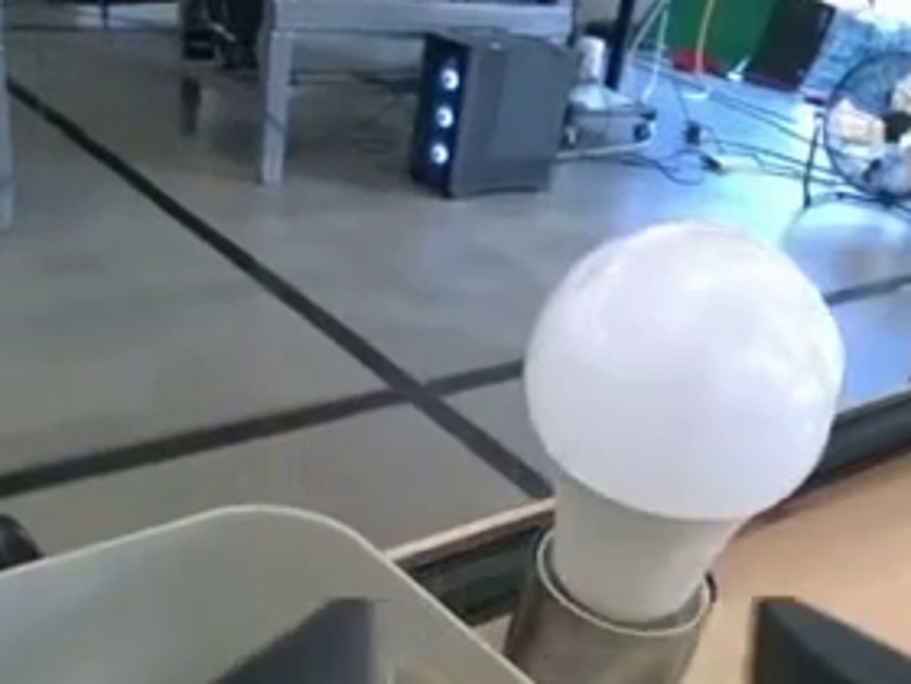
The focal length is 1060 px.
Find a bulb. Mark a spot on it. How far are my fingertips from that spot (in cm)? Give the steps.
Where the fingertips would meet: pixel (570, 654), depth ≈ 11.0 cm
Bulb: pixel (684, 340), depth ≈ 18.2 cm
Ahead = object depth - fingertip depth = 18.2 - 11.0 = 7.2 cm
Right of the fingertips ≈ 2.7 cm
Down from the fingertips ≈ -4.1 cm
Straight-line distance = √(ahead² + right² + down²) = √(7.2² + 2.7² + (-4.1)²) = 8.7 cm
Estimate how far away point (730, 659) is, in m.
0.334
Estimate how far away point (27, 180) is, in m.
3.158
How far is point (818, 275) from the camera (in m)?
3.314
